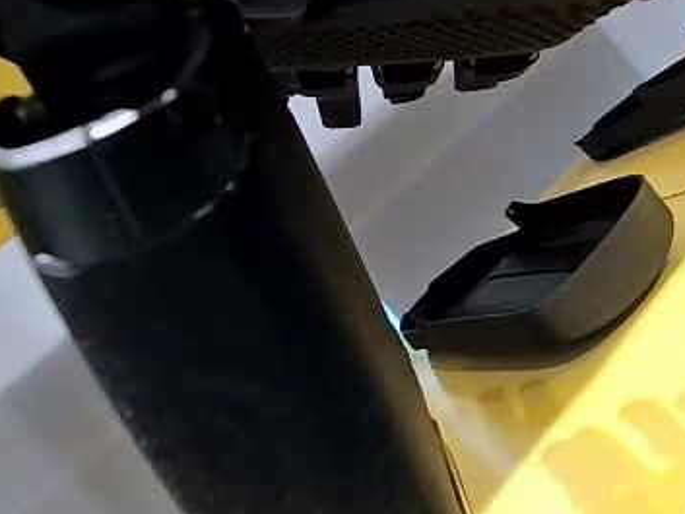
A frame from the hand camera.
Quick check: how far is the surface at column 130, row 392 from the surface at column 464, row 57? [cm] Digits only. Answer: 6.1
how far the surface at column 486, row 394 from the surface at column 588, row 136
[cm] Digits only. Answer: 39.5
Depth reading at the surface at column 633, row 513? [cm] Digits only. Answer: 22.4
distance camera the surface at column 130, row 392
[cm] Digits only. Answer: 5.9
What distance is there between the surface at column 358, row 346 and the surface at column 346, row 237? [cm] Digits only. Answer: 1.2
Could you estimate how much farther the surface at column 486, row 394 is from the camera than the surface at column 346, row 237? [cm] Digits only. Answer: 31.7
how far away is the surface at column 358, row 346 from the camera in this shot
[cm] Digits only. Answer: 6.4
